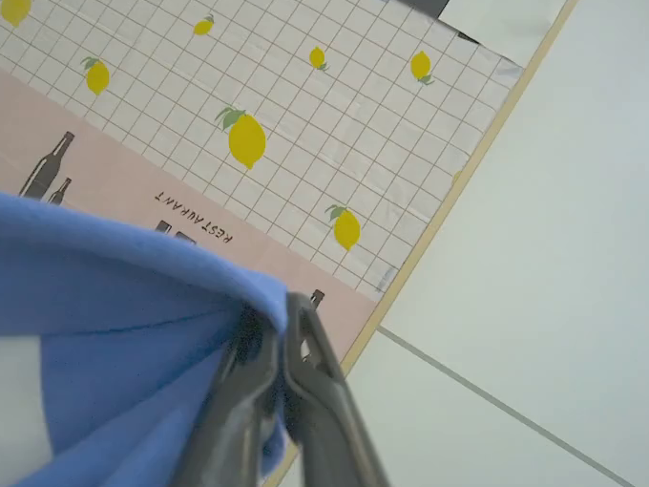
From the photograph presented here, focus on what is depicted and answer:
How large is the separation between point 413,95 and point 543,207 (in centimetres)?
48.9

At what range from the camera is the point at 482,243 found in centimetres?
107.4

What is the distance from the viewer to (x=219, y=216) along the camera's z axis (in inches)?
35.49

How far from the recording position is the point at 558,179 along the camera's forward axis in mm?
1108

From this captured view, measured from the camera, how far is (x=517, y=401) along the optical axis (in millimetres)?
1023

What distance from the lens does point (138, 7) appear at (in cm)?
96.4

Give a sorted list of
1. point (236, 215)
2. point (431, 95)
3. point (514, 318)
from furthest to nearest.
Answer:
point (514, 318)
point (236, 215)
point (431, 95)

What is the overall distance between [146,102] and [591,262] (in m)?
1.00

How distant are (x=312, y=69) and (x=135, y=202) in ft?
1.47

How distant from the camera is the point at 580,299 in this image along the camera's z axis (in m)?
1.07

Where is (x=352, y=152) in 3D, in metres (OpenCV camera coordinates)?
(0.051, -0.171, 0.909)

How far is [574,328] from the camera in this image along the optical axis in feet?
3.47

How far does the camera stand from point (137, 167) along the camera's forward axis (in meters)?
0.90

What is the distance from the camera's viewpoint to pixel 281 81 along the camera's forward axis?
962 millimetres

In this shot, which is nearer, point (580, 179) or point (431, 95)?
point (431, 95)

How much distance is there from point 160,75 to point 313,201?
1.345 feet

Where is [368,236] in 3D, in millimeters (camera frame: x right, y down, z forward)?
(83, -12, 923)

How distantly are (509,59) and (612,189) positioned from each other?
0.53m

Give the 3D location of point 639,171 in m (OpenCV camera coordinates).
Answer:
(0.689, -0.157, 1.122)

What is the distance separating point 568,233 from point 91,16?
1125 mm

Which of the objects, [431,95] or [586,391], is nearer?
[431,95]

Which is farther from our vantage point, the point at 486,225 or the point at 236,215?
the point at 486,225

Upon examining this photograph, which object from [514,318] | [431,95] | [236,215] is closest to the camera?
[431,95]
